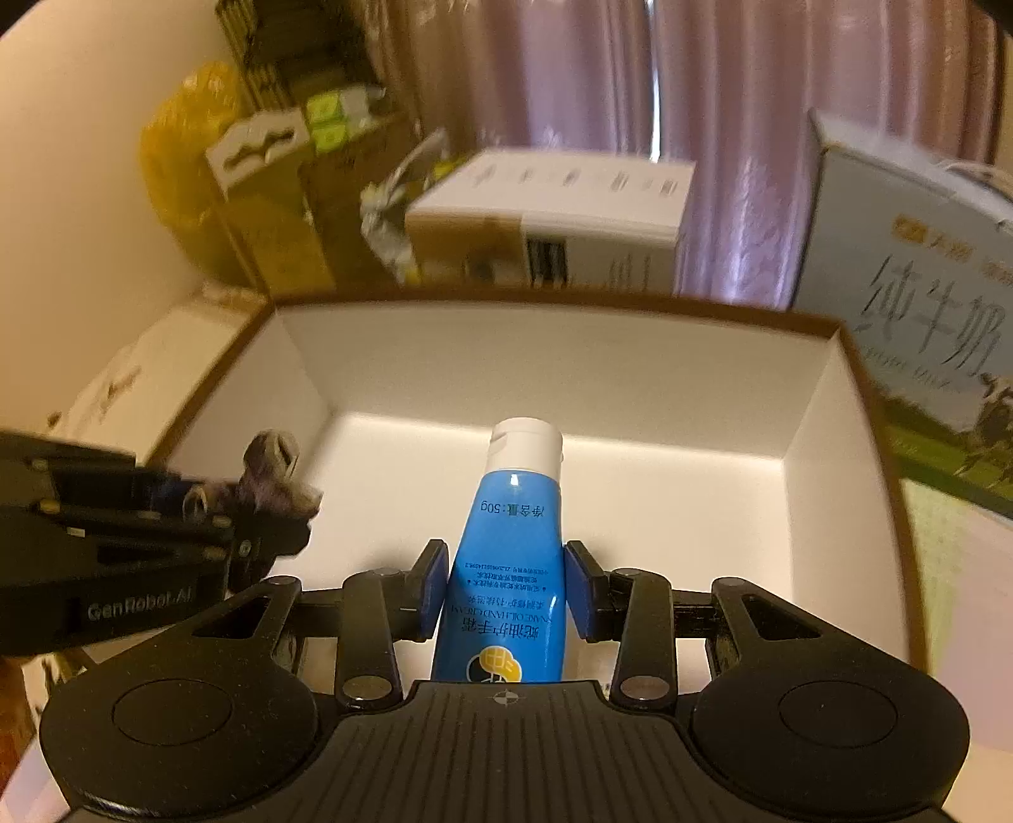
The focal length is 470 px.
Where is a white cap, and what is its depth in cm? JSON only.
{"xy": [529, 444], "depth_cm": 15.0}
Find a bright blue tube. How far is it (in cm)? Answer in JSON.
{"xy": [504, 613], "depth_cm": 12.3}
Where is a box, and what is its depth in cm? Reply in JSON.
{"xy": [515, 218], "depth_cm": 26.3}
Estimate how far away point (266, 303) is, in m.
0.27
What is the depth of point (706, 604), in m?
0.08
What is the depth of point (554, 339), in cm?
25.1
